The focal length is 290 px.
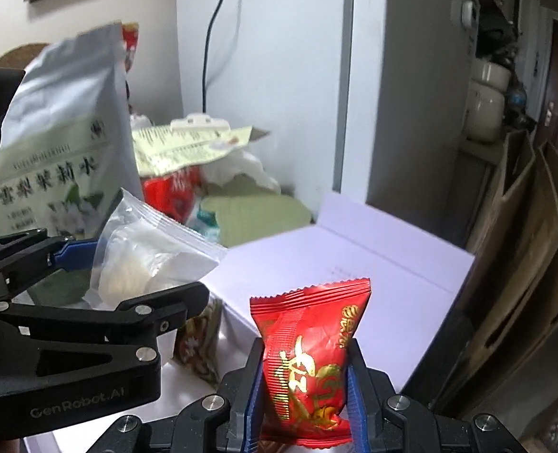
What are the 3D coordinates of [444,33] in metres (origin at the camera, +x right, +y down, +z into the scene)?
(0.248, -0.324, 0.342)

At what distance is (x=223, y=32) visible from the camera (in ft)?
1.417

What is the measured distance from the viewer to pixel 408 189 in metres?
0.463

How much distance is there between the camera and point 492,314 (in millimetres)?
333

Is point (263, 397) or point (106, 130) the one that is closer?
point (263, 397)

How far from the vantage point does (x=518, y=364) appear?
14.33 inches

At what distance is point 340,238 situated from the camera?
394 millimetres

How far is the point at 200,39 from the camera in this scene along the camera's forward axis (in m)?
0.484

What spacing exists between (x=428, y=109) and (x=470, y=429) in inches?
18.43

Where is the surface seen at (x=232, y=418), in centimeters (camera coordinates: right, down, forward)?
(-1.4, 5.1, 6.6)

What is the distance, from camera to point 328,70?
0.328 m

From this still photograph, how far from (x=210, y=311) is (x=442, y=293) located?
25.8 centimetres

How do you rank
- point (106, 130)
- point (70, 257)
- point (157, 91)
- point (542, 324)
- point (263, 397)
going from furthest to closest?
point (157, 91) > point (542, 324) > point (106, 130) > point (70, 257) > point (263, 397)

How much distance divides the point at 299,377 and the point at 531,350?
1.728 feet

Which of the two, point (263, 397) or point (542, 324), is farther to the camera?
point (542, 324)

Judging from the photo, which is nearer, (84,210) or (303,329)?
(303,329)

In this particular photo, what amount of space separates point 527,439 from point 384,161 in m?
1.031

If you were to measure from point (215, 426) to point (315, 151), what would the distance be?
0.381 m

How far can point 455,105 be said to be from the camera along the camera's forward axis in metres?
0.506

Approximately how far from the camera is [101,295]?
0.508 feet

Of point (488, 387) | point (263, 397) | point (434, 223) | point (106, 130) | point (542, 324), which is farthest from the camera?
point (434, 223)

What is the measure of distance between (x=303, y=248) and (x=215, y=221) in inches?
4.37

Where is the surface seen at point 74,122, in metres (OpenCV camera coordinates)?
(-0.157, -0.085, 0.175)
